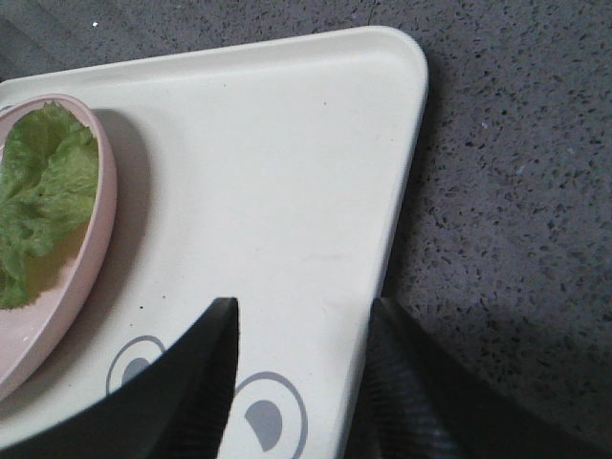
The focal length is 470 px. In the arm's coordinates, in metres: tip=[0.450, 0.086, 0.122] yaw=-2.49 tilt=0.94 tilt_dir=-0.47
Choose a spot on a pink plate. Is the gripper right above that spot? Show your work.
Pink plate: pixel (55, 311)
Where the gripper would land: (356, 354)
Offset right in the picture ≈ -0.139 m
Offset up in the picture ≈ 0.028 m
Picture right, in the arm's axes = (cos(yaw), sin(yaw)) = (cos(-2.49), sin(-2.49)) = (-0.795, -0.606)
Picture up, in the arm's axes = (-sin(yaw), cos(yaw)) = (0.606, -0.795)
Move = offset right · picture right + offset up · picture up = -0.139 · (-0.795, -0.606) + 0.028 · (0.606, -0.795) = (0.127, 0.062) m
New position = tip + move = (0.450, 0.086) + (0.127, 0.062) = (0.577, 0.148) m
Length of the move = √(0.127² + 0.062²) = 0.141 m
Lined up (within 0.02 m)? 0.141 ≥ 0.02, so no
